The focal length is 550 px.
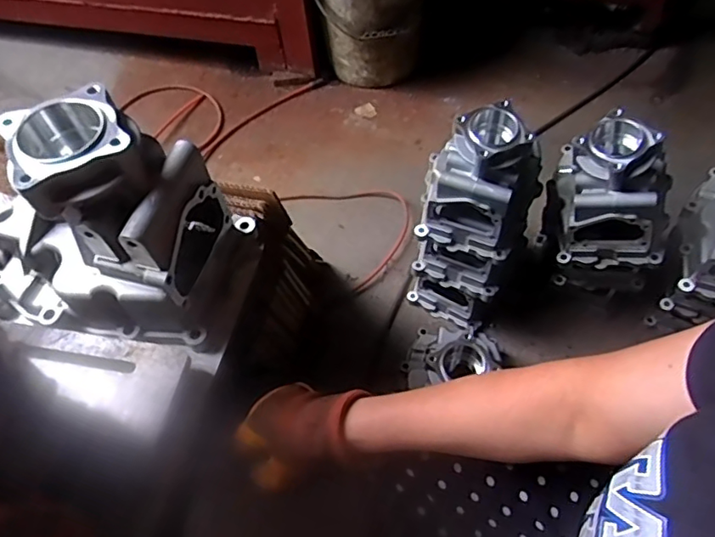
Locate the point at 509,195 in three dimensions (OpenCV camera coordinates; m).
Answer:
(0.220, -0.105, 0.801)

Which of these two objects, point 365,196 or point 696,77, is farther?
point 696,77

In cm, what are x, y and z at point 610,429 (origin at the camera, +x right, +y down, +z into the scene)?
(18.1, 11.5, 39.4)

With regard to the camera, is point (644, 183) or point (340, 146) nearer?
point (644, 183)

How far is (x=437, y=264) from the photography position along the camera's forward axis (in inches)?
39.23

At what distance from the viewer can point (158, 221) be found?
463 millimetres

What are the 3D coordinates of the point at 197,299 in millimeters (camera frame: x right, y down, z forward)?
(-161, 31, 556)

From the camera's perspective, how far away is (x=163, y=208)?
465mm

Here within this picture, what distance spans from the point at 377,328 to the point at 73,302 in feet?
2.203

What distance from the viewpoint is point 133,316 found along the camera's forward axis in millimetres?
521

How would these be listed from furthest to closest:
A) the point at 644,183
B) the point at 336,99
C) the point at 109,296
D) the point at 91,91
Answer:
the point at 336,99
the point at 644,183
the point at 109,296
the point at 91,91

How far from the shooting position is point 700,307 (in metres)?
0.978

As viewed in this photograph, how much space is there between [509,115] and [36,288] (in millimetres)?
652

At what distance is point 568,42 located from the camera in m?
1.660

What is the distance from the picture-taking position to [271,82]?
1551 millimetres

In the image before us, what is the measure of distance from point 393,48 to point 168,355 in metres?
1.157

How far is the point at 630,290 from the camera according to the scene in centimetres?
102.0

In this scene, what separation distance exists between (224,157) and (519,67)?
869 millimetres

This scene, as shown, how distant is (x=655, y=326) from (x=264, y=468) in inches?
35.28

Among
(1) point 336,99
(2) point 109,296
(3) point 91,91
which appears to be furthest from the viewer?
(1) point 336,99

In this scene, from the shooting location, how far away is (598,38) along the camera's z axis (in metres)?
1.658

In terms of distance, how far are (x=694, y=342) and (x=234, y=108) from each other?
1360 millimetres

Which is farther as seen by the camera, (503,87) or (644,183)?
(503,87)
